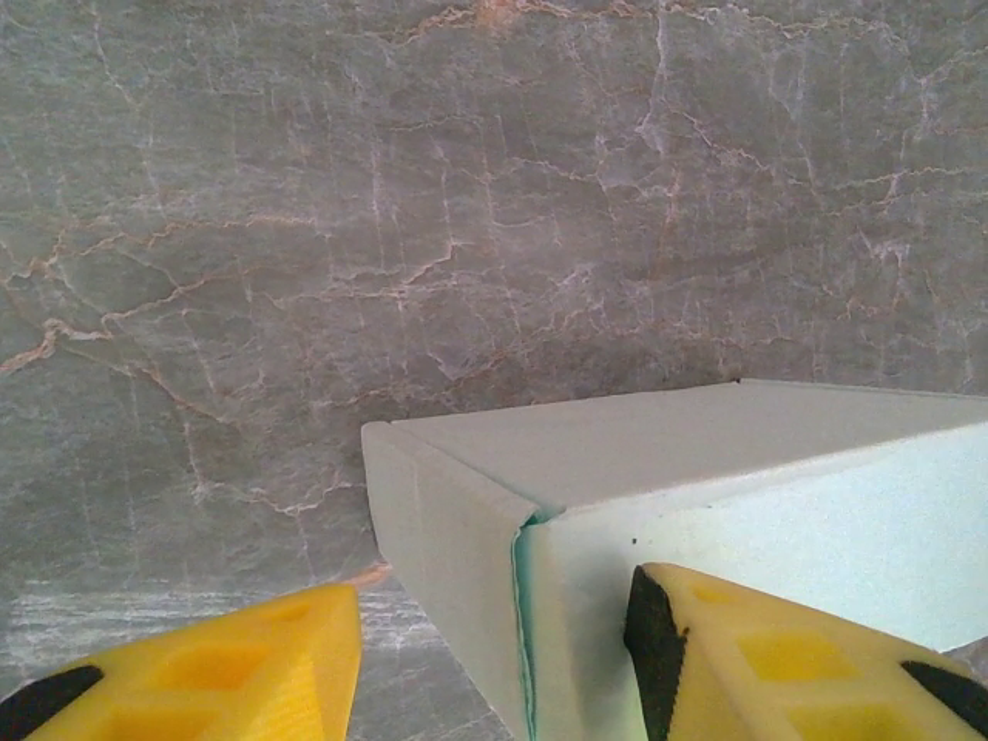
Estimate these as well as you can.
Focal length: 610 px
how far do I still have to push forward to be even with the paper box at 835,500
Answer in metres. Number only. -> 0.023
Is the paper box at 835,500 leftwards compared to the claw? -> nope
